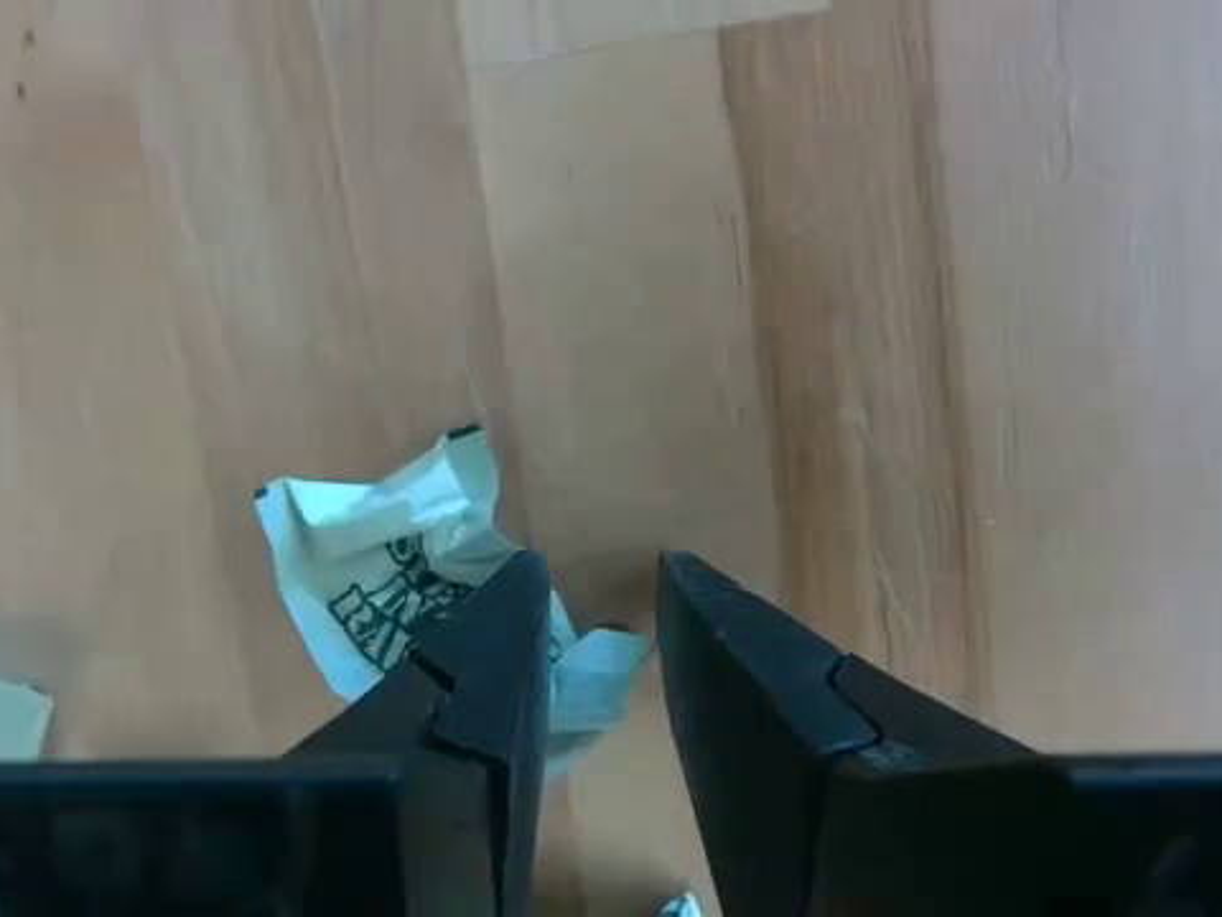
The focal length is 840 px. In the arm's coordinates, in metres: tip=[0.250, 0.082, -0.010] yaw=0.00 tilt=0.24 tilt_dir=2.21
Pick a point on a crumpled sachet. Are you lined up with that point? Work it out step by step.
Crumpled sachet: pixel (383, 574)
Where the gripper would land: (622, 592)
Error right in the image ≈ -0.031 m
Error up in the image ≈ 0.003 m
Image right, in the arm's axes = (cos(yaw), sin(yaw)) = (cos(0.00), sin(0.00)) = (1.000, 0.000)
Image up, in the arm's axes = (-sin(yaw), cos(yaw)) = (0.000, 1.000)
Move = error right × image right + error up × image up = -0.031 × (1.000, 0.000) + 0.003 × (0.000, 1.000) = (-0.031, 0.003) m
New position = tip + move = (0.250, 0.082) + (-0.031, 0.003) = (0.219, 0.085) m
Distance to move = √((-0.031)² + 0.003²) = 0.031 m
Lined up (within 0.02 m)? 0.031 ≥ 0.02, so no
